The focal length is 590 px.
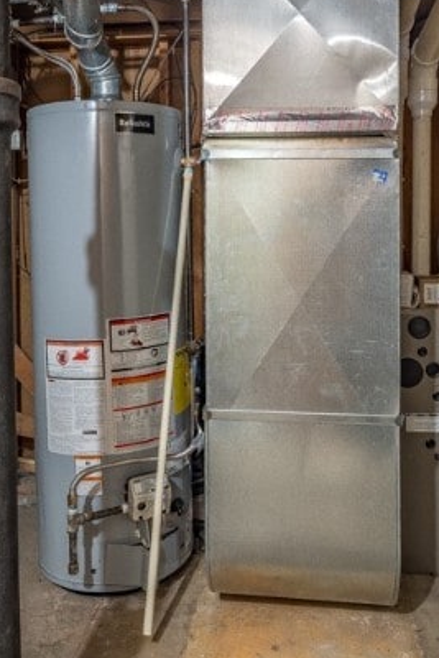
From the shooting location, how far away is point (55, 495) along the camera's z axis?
204 cm

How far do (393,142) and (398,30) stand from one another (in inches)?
12.9

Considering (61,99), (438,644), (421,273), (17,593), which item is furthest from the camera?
(61,99)

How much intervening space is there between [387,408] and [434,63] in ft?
4.42

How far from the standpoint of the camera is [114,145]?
74.5 inches

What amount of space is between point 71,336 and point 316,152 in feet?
3.19

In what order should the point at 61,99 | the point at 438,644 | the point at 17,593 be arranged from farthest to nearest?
1. the point at 61,99
2. the point at 438,644
3. the point at 17,593

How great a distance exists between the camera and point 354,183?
1.73 meters

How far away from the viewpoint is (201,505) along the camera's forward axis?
236cm

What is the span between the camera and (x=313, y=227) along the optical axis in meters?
1.76

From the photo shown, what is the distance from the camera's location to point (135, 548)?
201 cm

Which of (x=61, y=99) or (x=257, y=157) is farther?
(x=61, y=99)

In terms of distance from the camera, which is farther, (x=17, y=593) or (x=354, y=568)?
(x=354, y=568)

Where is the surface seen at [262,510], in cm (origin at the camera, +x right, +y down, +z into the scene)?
(14, 57, 185)

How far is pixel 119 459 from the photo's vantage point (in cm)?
197

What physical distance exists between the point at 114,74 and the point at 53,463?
144 cm

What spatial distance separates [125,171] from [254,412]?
2.87 ft

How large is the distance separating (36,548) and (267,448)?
1.15 m

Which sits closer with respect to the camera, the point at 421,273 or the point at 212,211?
the point at 212,211

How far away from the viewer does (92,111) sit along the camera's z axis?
1.88 metres

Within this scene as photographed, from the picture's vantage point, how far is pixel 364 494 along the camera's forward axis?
180cm

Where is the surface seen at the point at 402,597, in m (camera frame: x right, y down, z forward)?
(0.63, 0.92, 1.98)

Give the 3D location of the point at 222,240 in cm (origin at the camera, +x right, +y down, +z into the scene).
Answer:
(1, -27, 181)
